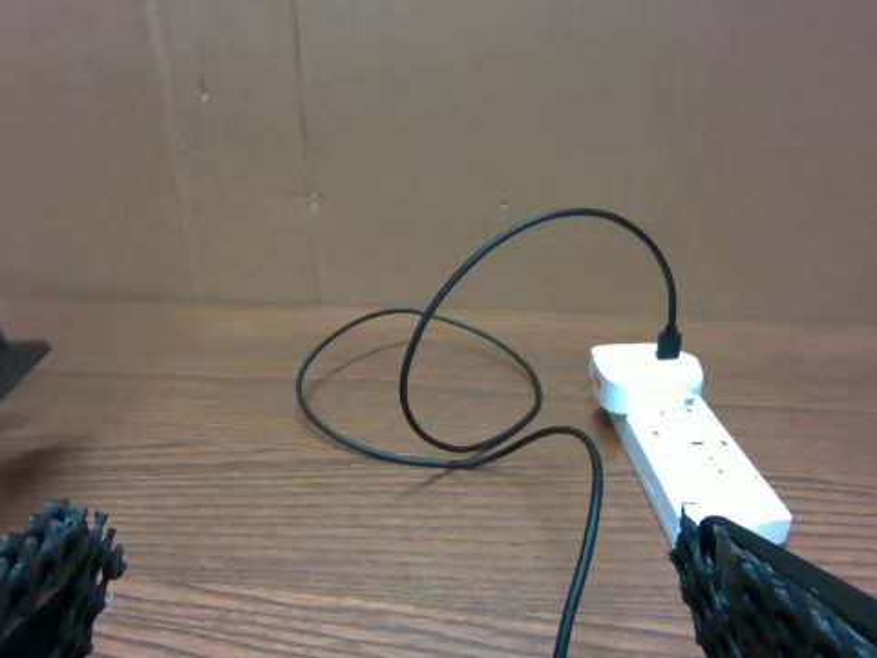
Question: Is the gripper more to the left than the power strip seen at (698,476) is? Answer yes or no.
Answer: yes

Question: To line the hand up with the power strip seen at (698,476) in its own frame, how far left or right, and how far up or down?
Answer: 17.2 centimetres to the right / 15.4 centimetres down

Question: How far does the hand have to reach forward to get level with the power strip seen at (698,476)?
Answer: 20.9 centimetres

